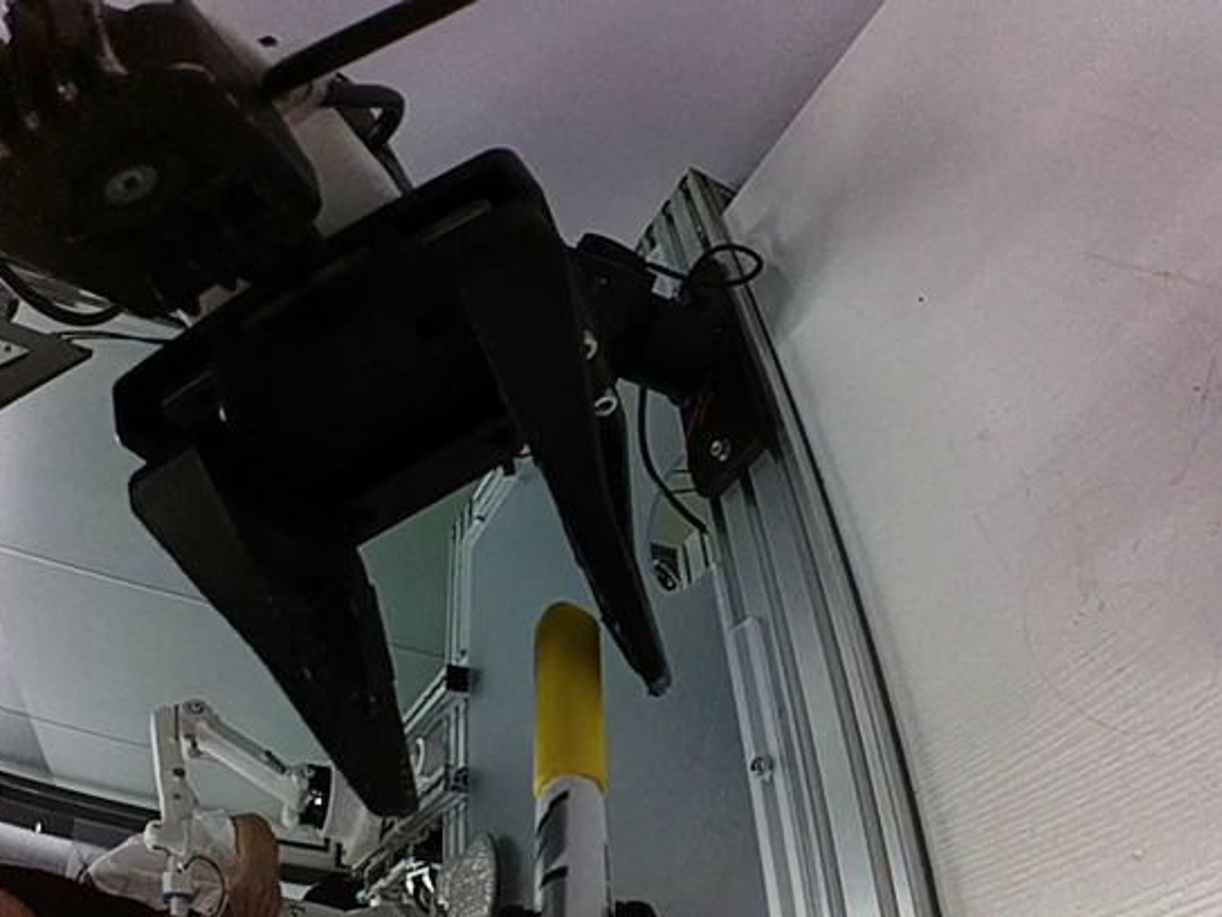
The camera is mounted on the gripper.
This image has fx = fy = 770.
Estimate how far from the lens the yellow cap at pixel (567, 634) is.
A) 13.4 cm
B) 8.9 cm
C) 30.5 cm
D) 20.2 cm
A)
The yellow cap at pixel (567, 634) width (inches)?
0.4 in
